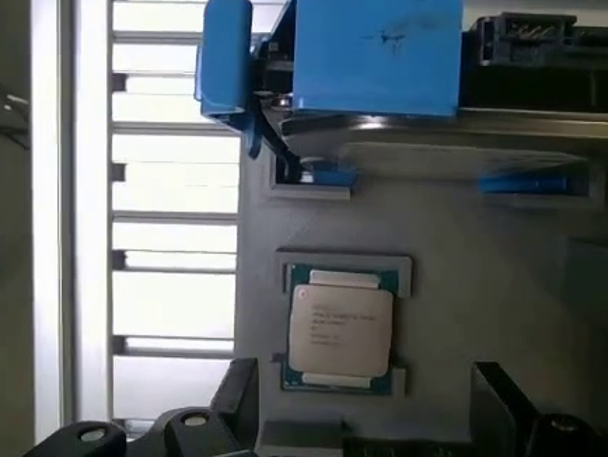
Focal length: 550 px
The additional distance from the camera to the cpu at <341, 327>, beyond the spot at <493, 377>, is 10.0 centimetres.
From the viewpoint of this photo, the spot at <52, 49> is 24.5 centimetres away.
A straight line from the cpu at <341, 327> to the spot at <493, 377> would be 10.4 centimetres long.
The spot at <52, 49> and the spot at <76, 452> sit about 20.8 centimetres from each other.
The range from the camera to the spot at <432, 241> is 23.8 centimetres.
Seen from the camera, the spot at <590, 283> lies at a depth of 21.4 centimetres.
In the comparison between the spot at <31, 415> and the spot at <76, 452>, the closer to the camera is the spot at <76, 452>.
